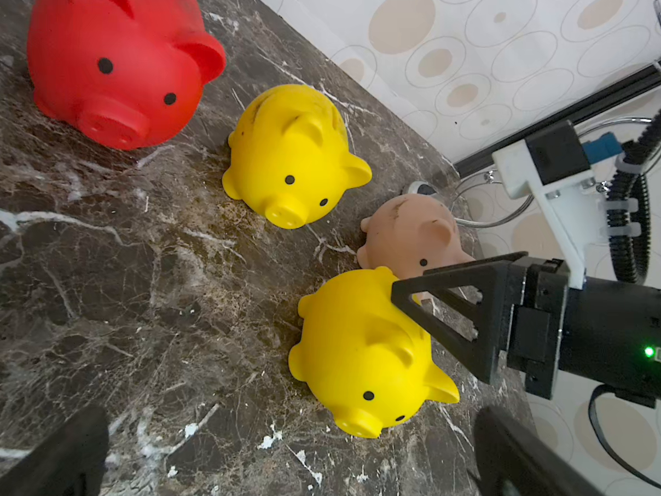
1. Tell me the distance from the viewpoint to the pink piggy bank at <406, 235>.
39.8 cm
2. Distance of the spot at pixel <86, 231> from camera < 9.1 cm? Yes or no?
No
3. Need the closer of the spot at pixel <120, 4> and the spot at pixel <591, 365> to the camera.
The spot at pixel <120, 4>
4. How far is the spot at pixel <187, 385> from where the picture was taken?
24.1 cm
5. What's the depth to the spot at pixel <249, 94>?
38.6 cm
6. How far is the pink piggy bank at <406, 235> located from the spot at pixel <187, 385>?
25.3 cm
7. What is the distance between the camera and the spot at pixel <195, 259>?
27.2 cm
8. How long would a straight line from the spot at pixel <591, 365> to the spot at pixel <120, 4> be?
31.2 cm
